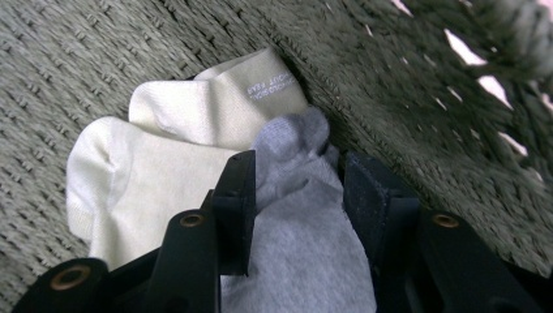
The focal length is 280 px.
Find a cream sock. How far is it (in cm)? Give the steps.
Position in the image: (211, 110)
Endpoints: (146, 130), (299, 86)
Size in the image = sqrt((299 - 146)**2 + (130 - 86)**2) = 159 px
Real size ~ 8.2 cm
Depth = focal length * real size / size in the image = 280 * 8.2 / 159 = 14.4 cm
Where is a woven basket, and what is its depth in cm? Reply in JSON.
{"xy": [382, 74], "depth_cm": 9.5}
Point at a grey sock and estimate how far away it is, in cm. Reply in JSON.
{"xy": [309, 271], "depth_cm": 12.8}
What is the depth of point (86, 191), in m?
0.144
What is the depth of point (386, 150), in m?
0.160
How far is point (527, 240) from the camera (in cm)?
9.8
